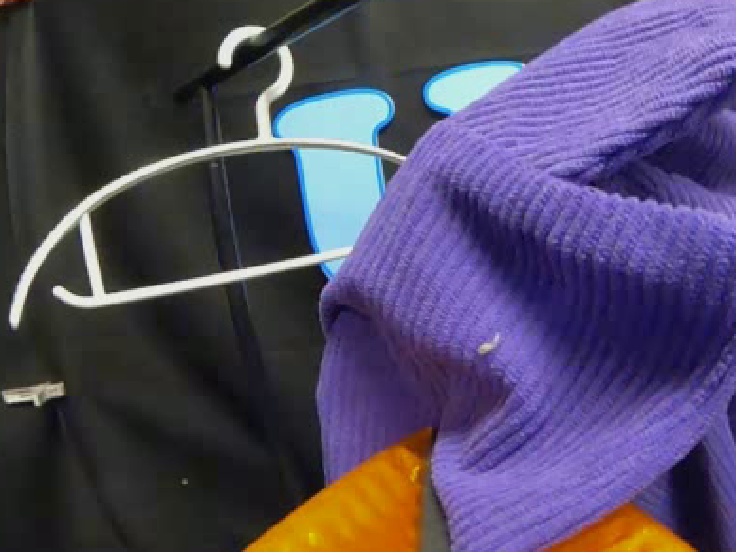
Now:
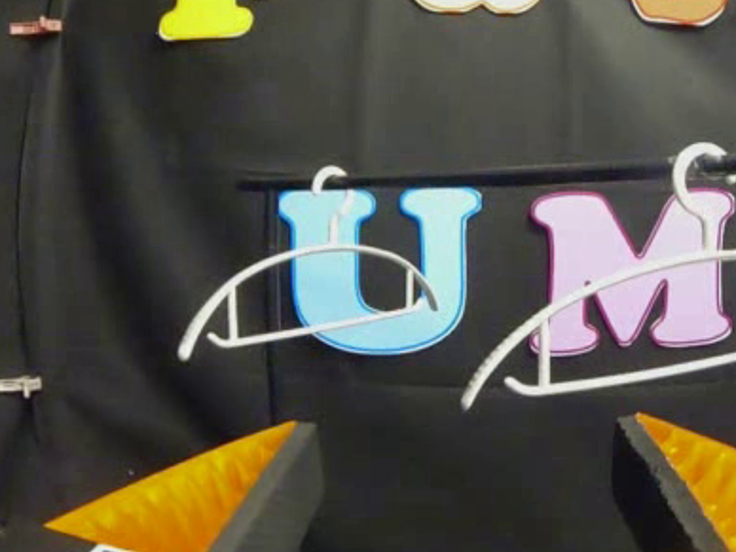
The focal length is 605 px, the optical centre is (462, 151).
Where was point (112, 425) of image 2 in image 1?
[153, 429]
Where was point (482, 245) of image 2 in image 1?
hidden
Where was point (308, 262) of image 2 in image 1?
[326, 196]
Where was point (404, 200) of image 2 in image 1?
[428, 91]
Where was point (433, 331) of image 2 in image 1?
hidden
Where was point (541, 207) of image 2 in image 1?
hidden
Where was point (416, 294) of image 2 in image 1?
hidden
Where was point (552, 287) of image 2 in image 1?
hidden
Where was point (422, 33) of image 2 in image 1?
out of view
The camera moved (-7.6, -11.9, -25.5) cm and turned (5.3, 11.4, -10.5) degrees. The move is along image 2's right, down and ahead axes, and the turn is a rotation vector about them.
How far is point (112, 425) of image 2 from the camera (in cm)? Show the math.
In image 1: (153, 429)
Lens distortion: too large to triangulate
Depth ≈ 85.6 cm
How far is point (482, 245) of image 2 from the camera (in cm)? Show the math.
In image 1: hidden, so can't triangulate
Depth ≈ 95.9 cm
